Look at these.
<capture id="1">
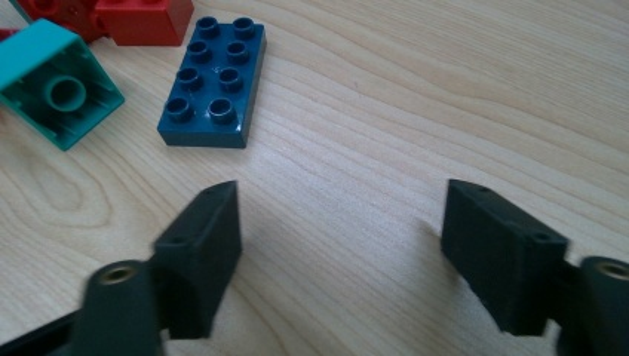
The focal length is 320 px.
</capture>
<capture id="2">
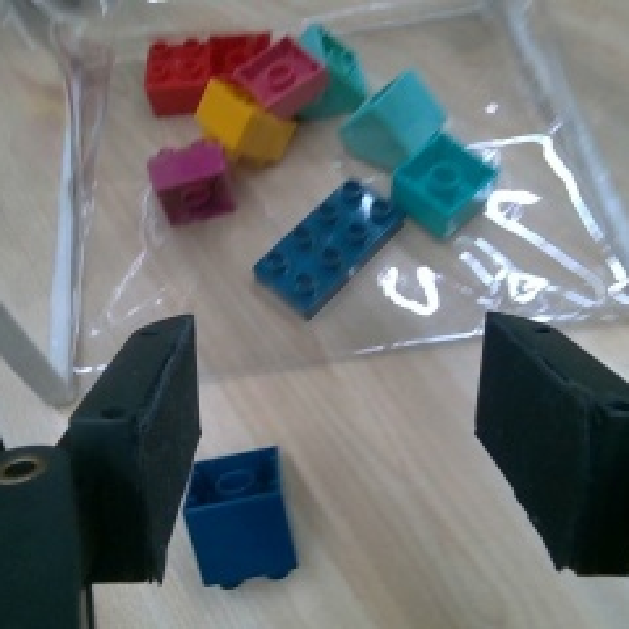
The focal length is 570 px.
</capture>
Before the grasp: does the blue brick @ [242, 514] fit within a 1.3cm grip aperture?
nope
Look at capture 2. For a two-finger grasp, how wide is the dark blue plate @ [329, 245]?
about 3.1cm
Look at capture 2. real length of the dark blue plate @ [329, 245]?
about 6.1cm
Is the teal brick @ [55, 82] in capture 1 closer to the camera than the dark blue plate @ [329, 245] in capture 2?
yep
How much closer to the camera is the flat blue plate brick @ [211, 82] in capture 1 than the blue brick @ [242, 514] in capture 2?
4.5cm
